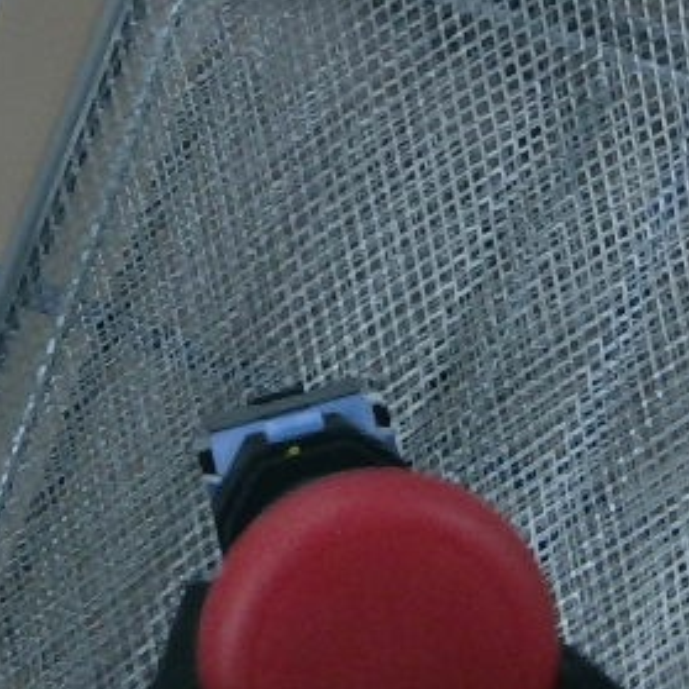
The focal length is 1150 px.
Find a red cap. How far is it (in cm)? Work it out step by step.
Pixel: (379, 628)
Edges: (198, 648), (556, 648)
Span in the image = 556 - 198 = 358 px
True span: about 4.1 cm
Depth = focal length * true span / span in the image = 1150 * 4.1 / 358 = 13.2 cm
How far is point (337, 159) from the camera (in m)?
0.36
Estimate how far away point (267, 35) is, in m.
0.36
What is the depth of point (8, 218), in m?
0.38
